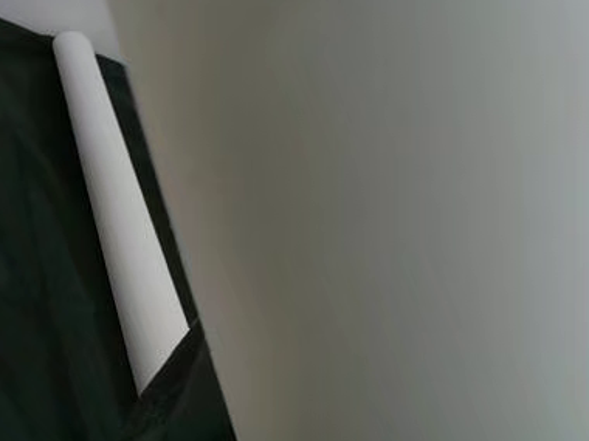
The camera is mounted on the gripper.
pixel (194, 136) camera depth: 2.1 inches
pixel (284, 126) depth: 2.0 inches
pixel (549, 257) range from camera: 2.0 inches
pixel (261, 299) z distance from camera: 2.2 inches
